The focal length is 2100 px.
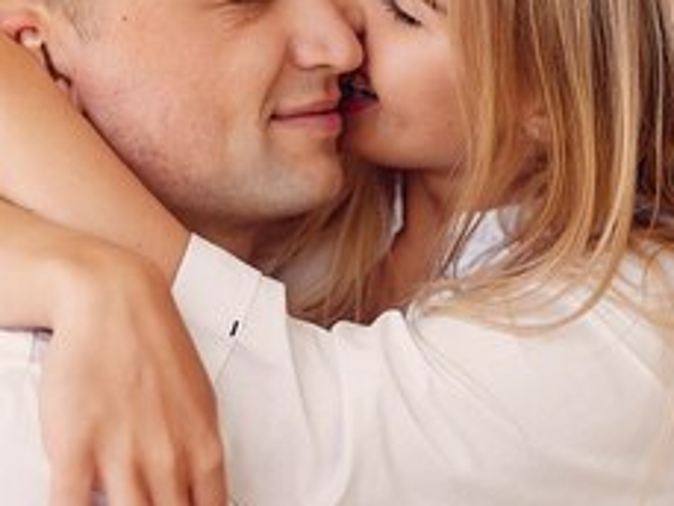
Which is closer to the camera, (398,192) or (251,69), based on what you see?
(251,69)

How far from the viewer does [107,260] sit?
107cm

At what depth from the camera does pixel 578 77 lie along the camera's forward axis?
144 cm

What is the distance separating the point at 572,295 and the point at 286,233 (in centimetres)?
35

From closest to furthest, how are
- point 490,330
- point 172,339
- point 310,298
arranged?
point 172,339, point 490,330, point 310,298

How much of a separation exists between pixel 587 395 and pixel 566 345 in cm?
3

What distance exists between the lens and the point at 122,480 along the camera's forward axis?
100 centimetres

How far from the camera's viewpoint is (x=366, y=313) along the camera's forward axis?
5.28ft

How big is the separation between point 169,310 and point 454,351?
0.82ft

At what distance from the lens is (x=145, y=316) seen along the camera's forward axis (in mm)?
1058

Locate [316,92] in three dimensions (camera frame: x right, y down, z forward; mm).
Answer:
(-13, -105, 1384)

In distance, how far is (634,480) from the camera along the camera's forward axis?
137cm

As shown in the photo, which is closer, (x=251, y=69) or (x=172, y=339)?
(x=172, y=339)

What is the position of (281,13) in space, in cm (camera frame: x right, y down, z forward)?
(-4, -15, 135)

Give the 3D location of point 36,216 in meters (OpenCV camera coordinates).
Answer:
(-0.16, -0.02, 1.15)

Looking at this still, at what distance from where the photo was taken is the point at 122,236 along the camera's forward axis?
1.17 meters

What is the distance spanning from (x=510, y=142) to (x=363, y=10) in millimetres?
137

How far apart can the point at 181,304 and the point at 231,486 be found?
0.11 meters

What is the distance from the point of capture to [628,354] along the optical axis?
1.34 m

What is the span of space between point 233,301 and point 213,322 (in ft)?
0.06

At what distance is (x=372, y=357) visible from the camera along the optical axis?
1.25 meters

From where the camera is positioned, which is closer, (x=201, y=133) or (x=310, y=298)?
(x=201, y=133)

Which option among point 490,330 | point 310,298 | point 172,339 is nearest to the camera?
point 172,339
